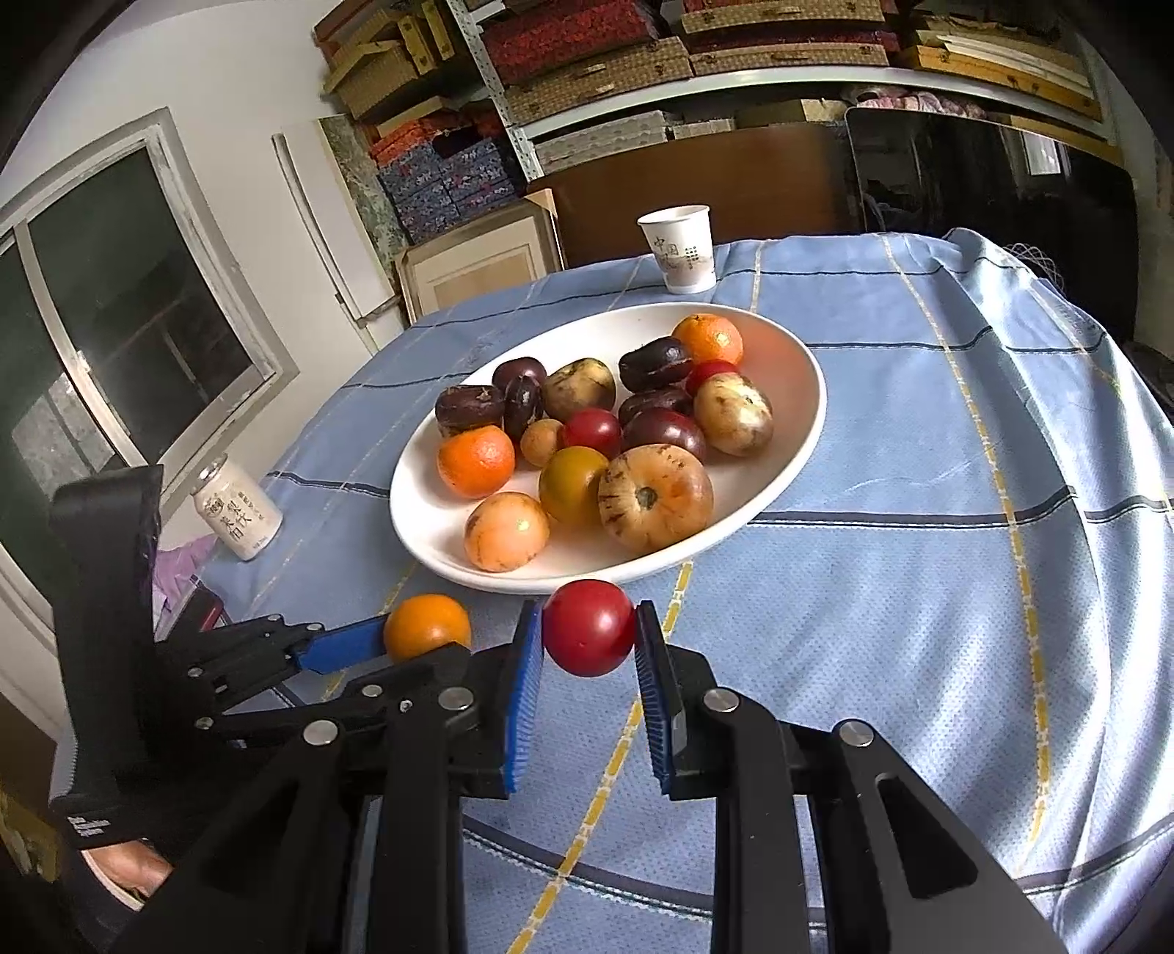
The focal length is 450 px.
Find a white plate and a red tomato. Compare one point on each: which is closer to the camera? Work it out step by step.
White plate: at (430, 518), depth ≈ 24.8 cm
Red tomato: at (588, 617), depth ≈ 11.6 cm
Compare the depths: 11.6 < 24.8
Closer: red tomato
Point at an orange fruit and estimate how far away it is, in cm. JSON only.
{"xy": [475, 461], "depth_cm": 24.4}
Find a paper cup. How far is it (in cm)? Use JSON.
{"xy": [679, 236], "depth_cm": 37.6}
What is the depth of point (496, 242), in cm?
123.9
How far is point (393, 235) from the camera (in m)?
1.41
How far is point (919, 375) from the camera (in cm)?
23.1
